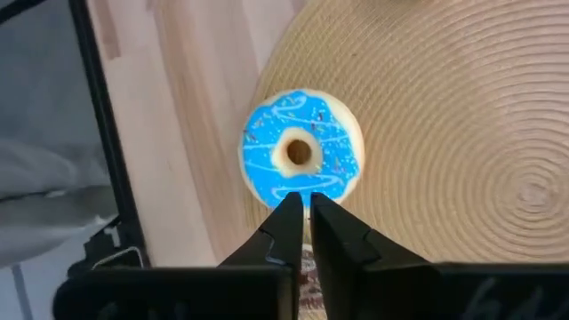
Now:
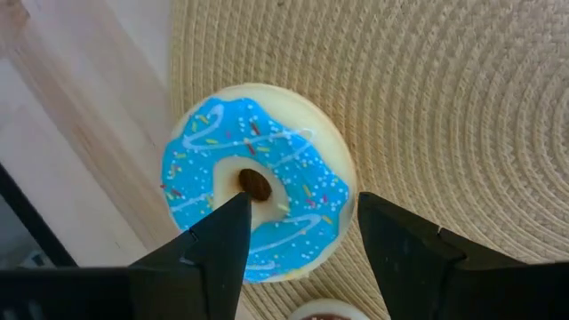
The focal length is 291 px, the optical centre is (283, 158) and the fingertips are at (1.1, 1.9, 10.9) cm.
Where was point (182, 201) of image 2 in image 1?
[255, 143]
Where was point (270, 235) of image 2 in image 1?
[303, 181]
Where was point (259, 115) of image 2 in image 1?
[326, 109]
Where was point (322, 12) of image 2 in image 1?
[376, 69]
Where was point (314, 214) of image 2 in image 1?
[335, 176]
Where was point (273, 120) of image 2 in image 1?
[333, 115]
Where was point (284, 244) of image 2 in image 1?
[308, 188]
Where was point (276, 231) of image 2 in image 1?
[307, 180]
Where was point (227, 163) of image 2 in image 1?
[293, 130]
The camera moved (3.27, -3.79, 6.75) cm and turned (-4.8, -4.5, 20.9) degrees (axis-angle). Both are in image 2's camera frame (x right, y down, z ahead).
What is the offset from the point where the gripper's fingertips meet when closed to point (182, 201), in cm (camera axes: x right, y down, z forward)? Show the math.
Match in image 1: (255, 143)
Lens distortion: small
With the camera's turn undone = (255, 143) rotated by (4.8, 4.5, -20.9) degrees = (269, 126)
Disparity in x = 269 - 182 = 87 px
Pixels from centre = 269 - 283 = -14 px
Depth = (focal length · move right - pixels from centre · move ahead) / disparity = (291 · 3.27 - (-14) · 6.75) / 87 = (951.57 - (-94.5)) / 87 = 1046.07 / 87 = 12.0 cm
Right of the camera = (x - centre x) · depth / focal length = (182 - 283) · 12.0 / 291 = -4.2 cm
Down from the camera = (y - centre y) · depth / focal length = (201 - 158) · 12.0 / 291 = 1.8 cm
From the fingertips = (right, down, depth) - fingertips = (-4.2, 1.8, 12.0) - (1.1, 1.9, 10.9) = (-5.3, -0.1, 1.1) cm
Between the fingers? no
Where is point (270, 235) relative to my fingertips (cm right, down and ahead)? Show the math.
Match in image 1: (303, 181)
Lens distortion: small
With the camera's turn undone = (303, 181) rotated by (4.8, 4.5, -20.9) degrees = (328, 144)
Disparity in y = 144 - 235 = -91 px
Pixels from centre = 144 - 158 = -14 px
Depth = (focal length · move down - pixels from centre · move ahead) / disparity = (291 · (-3.79) - (-14) · 6.75) / (-91) = (-1102.89 - (-94.5)) / (-91) = -1008.39 / (-91) = 11.1 cm
Right of the camera = (x - centre x) · depth / focal length = (270 - 283) · 11.1 / 291 = -0.5 cm
Down from the camera = (y - centre y) · depth / focal length = (235 - 158) · 11.1 / 291 = 2.9 cm
From the fingertips = (right, down, depth) - fingertips = (-0.5, 2.9, 11.1) - (1.1, 1.9, 10.9) = (-1.6, 1.0, 0.2) cm
Between the fingers? maybe
